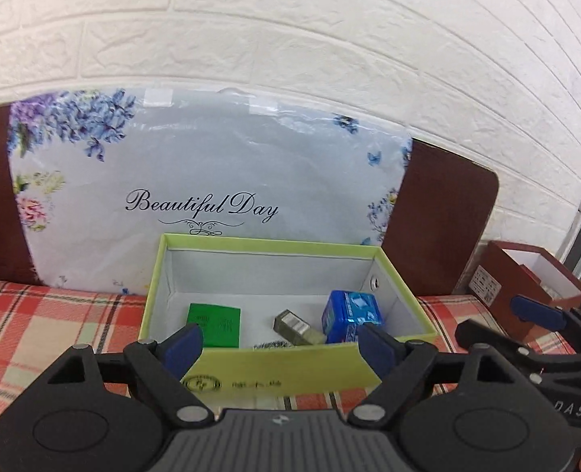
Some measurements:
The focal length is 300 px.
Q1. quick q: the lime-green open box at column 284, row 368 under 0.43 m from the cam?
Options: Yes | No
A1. Yes

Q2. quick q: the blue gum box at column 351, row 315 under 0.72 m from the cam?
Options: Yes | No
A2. Yes

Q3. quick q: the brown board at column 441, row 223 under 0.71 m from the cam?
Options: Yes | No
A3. Yes

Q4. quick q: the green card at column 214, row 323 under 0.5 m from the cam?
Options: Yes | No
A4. Yes

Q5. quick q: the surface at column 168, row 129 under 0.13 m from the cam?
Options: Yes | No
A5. No

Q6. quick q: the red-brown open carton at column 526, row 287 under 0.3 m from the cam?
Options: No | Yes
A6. No

